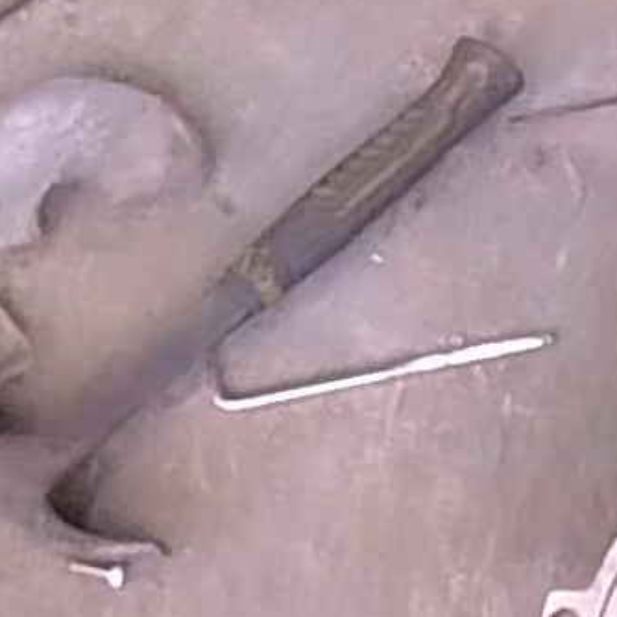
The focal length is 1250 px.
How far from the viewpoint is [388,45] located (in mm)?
641

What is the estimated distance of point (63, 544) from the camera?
21.87 inches

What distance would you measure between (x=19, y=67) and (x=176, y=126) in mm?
99

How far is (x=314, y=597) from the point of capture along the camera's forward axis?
0.561 meters

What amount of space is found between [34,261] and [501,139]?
0.782ft

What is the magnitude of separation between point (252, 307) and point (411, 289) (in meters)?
0.076

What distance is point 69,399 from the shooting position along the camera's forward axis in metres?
0.598

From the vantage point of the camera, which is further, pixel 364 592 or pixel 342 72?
pixel 342 72

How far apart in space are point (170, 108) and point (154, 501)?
0.192 m

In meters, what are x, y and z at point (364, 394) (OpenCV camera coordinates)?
(0.027, 0.040, 0.583)

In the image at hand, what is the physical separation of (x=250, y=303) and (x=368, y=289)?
0.187ft

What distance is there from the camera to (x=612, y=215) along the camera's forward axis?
600 mm

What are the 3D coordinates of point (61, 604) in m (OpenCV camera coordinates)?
(-0.109, 0.132, 0.572)

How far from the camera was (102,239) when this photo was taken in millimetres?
624

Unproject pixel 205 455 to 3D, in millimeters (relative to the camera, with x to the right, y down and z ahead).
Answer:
(-47, 68, 586)

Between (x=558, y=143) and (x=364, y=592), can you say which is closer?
(x=364, y=592)

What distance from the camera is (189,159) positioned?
2.029 feet

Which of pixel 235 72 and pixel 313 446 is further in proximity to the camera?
pixel 235 72

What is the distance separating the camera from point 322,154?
62.5 cm

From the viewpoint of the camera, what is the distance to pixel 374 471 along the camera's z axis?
0.575 meters

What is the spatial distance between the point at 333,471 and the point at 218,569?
67 mm
